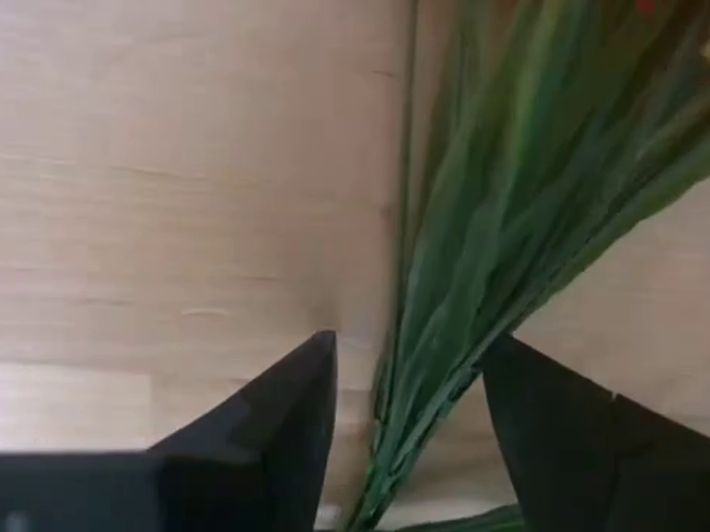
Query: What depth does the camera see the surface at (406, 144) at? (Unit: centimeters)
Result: ~9.6 centimetres
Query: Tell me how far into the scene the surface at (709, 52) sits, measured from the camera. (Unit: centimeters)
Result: ~9.1 centimetres
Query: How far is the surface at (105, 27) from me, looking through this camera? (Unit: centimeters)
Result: ~8.5 centimetres
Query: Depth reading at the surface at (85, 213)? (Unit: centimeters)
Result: ~9.8 centimetres
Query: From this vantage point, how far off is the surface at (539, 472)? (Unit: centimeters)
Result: ~7.4 centimetres
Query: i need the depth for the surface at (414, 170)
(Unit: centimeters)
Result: ~9.8 centimetres
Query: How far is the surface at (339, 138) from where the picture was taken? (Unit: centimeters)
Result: ~9.6 centimetres
